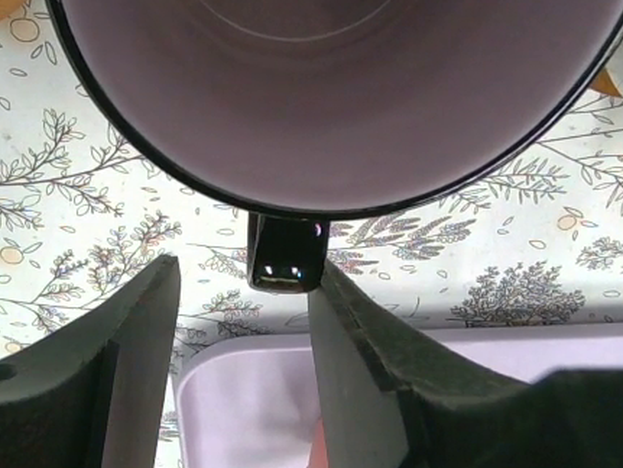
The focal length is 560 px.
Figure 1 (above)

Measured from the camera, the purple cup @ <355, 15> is 0.162m away.
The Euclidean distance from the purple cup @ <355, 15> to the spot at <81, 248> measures 0.135m.
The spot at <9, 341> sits 0.241m from the camera.
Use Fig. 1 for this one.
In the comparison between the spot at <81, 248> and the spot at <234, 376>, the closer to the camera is the spot at <81, 248>.
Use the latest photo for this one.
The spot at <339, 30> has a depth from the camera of 0.165m.
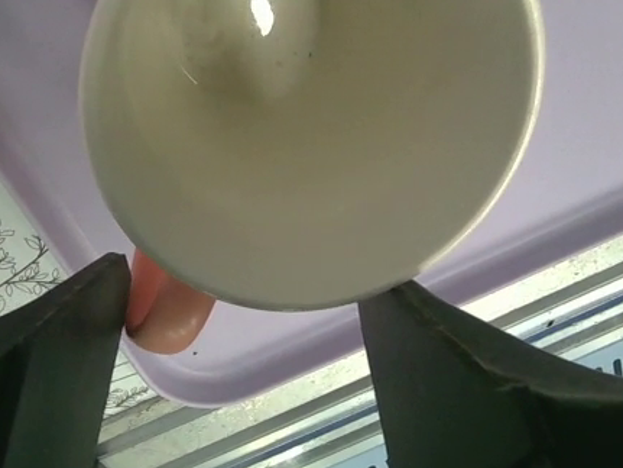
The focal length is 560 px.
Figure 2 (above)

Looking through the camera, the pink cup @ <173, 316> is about 0.145m away.
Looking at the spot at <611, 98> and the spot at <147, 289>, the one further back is the spot at <611, 98>.
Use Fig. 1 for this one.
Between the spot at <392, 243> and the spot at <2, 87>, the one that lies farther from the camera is the spot at <392, 243>.
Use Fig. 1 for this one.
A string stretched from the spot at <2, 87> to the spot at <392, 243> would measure 0.155m.
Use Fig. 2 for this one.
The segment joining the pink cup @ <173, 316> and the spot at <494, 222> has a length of 0.157m.
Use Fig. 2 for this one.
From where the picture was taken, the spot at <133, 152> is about 0.110m away.
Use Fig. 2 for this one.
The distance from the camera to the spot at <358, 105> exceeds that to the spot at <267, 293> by 0.030m.
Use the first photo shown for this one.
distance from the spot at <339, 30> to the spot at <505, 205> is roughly 0.103m
